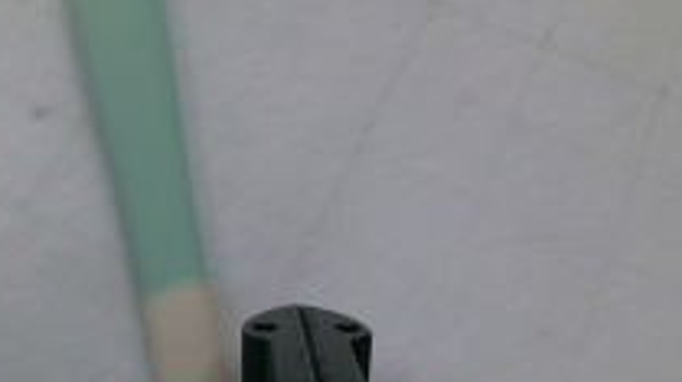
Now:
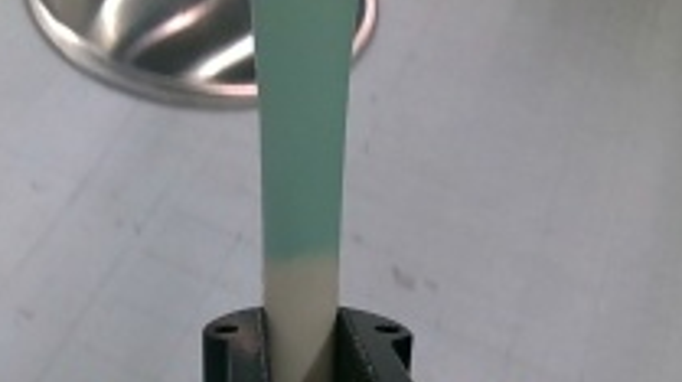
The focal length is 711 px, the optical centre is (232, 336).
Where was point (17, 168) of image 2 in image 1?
out of view
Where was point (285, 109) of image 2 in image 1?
moved
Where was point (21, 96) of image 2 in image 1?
out of view
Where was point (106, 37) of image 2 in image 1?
out of view
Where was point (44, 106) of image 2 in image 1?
out of view
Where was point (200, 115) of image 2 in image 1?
out of view
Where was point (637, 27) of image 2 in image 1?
out of view
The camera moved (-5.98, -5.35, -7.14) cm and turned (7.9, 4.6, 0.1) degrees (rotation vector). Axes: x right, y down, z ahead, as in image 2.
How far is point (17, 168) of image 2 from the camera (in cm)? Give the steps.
Same point in image 1: out of view, so can't triangulate
Estimated depth: about 24.1 cm
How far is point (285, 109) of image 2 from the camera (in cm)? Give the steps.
Same point in image 1: it moved, so can't triangulate
Estimated depth: about 8.6 cm
